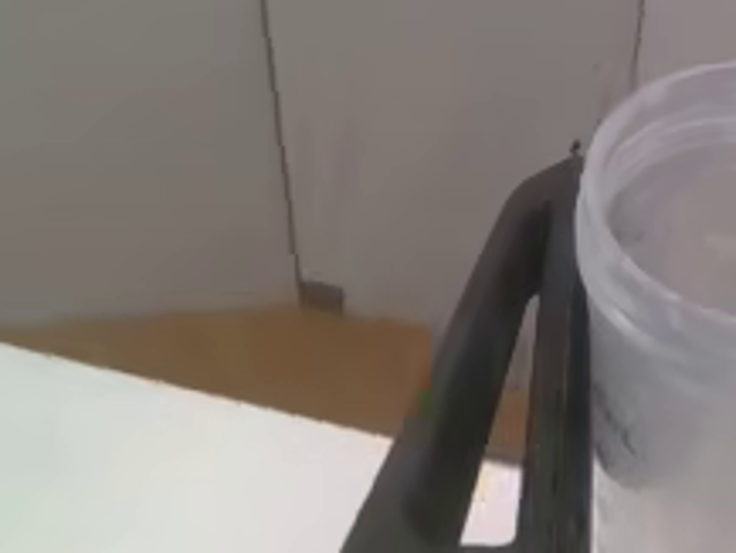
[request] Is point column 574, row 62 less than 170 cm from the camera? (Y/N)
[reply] Y
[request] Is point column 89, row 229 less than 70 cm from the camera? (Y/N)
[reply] N
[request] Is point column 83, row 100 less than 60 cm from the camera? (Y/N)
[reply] N
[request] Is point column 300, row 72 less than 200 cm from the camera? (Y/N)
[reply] Y
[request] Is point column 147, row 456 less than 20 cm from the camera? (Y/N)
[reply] N
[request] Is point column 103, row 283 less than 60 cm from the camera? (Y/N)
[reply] N
